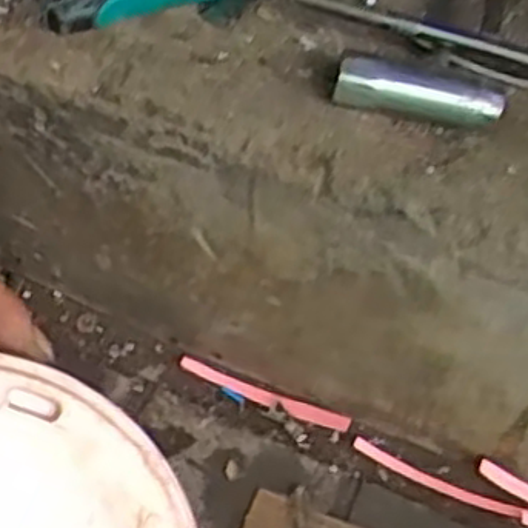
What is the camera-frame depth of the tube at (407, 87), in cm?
40.2
